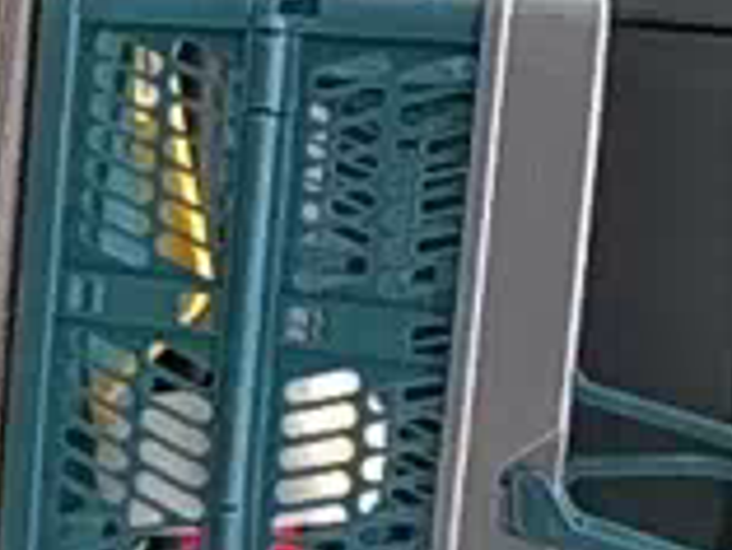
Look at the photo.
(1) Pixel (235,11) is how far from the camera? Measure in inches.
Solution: Approximately 10.1 in.
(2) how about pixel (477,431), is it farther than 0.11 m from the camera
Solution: Yes.
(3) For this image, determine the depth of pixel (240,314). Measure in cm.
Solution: Approximately 27.1 cm.
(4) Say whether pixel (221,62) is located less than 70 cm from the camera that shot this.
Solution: Yes.
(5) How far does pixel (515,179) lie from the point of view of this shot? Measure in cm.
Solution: Approximately 25.5 cm.
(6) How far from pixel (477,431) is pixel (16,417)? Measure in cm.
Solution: Approximately 12.7 cm.
